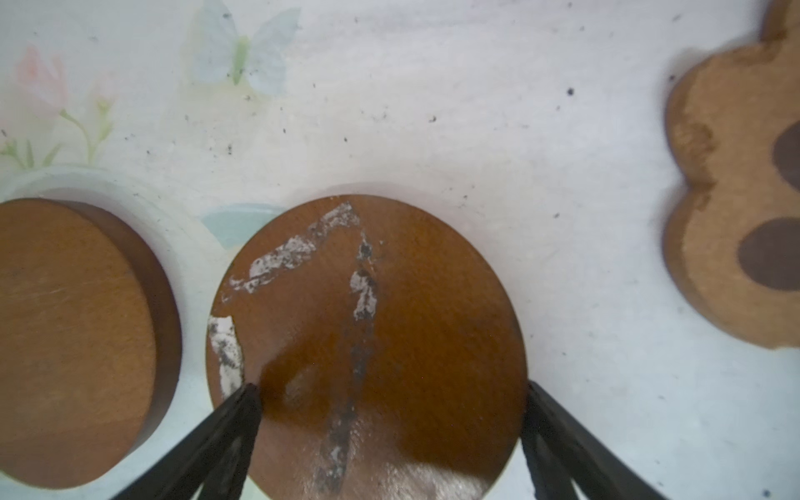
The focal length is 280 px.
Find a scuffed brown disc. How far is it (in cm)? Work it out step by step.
Position in the image: (365, 303)
Edge pixels: (208, 348), (523, 346)
Apparent size = sqrt((523 - 208)^2 + (348 - 346)^2) = 315 px
Physical size: about 10.1 cm
Distance from the camera = focal length * physical size / apparent size = 280 * 10.1 / 315 = 9.0 cm
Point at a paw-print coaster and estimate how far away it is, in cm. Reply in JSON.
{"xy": [718, 99], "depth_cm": 8.1}
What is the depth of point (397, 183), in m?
0.10
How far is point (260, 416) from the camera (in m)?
0.09
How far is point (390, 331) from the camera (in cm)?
8.7
